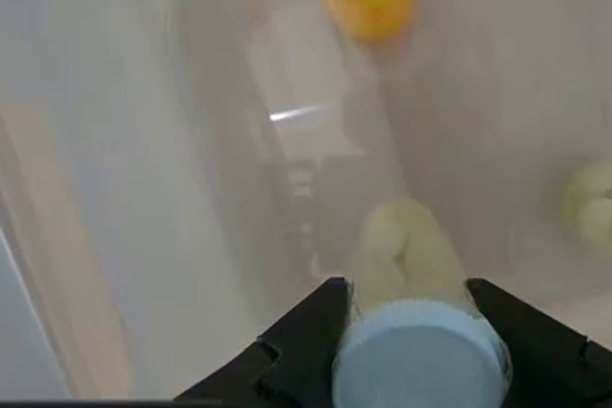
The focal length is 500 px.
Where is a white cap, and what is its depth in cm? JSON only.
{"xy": [421, 362], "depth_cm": 7.1}
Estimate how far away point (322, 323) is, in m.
0.081
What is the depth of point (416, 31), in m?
0.129
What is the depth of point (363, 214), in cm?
13.8
